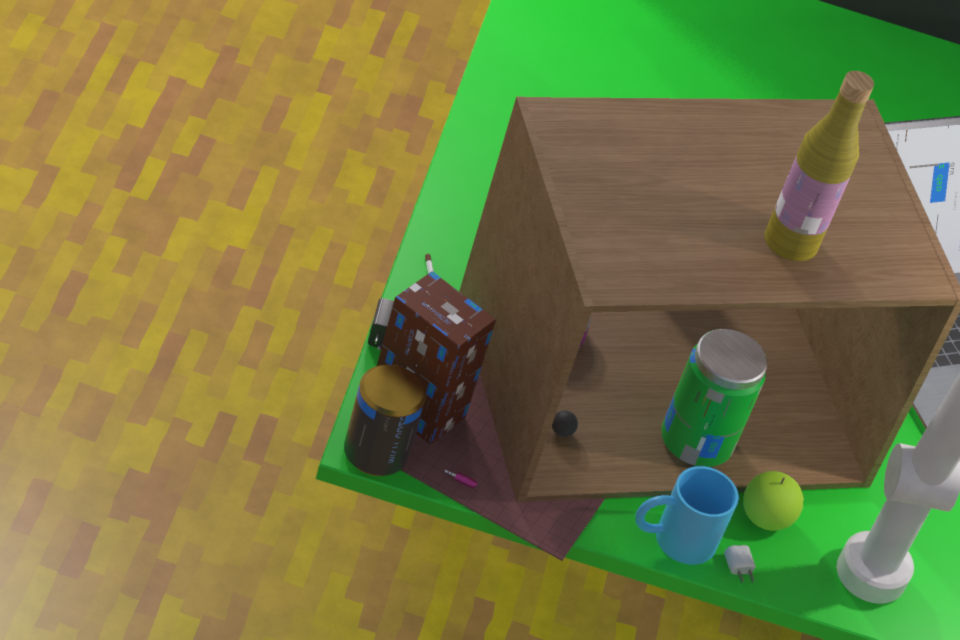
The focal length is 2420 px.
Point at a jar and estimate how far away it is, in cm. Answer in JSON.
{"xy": [714, 397], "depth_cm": 268.2}
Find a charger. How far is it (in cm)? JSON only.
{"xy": [740, 561], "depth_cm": 268.0}
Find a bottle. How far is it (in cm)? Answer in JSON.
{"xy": [819, 174], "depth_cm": 248.7}
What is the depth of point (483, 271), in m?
2.792
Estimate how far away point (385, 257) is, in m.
4.227
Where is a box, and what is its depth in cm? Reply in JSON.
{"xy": [438, 349], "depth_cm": 262.9}
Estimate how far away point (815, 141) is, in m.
2.477
